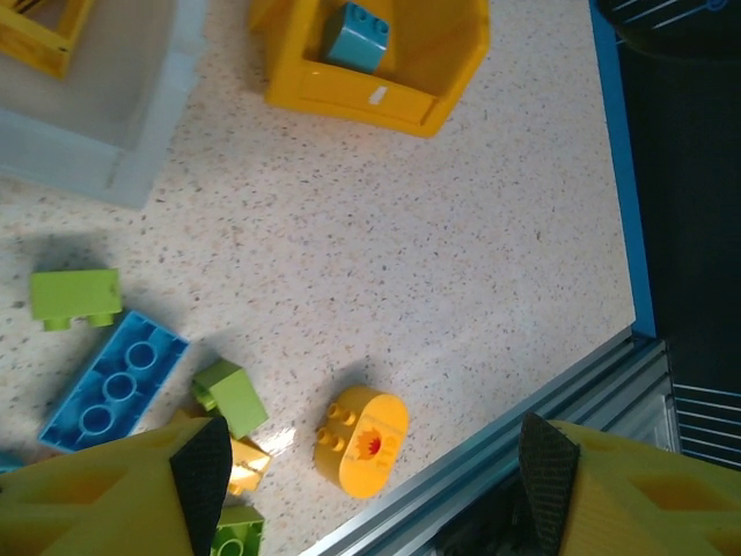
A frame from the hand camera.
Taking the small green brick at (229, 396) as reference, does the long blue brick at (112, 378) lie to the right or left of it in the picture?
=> Left
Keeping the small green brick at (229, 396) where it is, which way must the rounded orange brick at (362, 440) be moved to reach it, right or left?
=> Left
